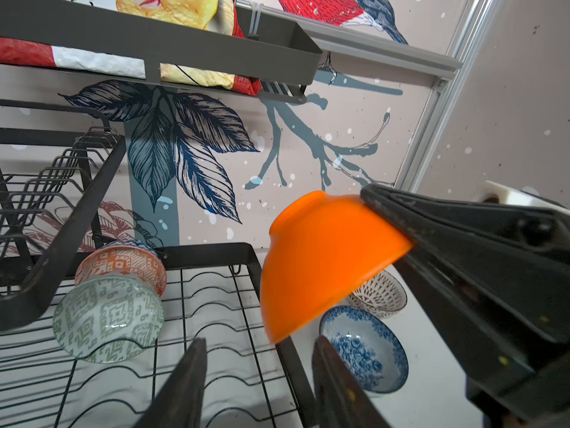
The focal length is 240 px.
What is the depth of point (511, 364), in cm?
7.8
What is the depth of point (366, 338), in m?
0.38
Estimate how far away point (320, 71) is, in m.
0.47
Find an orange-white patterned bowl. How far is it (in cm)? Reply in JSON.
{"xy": [123, 260], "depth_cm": 32.2}
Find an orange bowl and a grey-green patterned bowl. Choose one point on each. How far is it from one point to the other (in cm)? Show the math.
Orange bowl: pixel (334, 244), depth ≈ 11.2 cm
Grey-green patterned bowl: pixel (111, 309), depth ≈ 33.5 cm
Offset across the image ≈ 26.7 cm
Depth offset = 33.5 - 11.2 = 22.3 cm
Straight-line distance = sqrt(offset across the image^2 + depth offset^2) = sqrt(26.7^2 + 22.3^2) = 34.8 cm
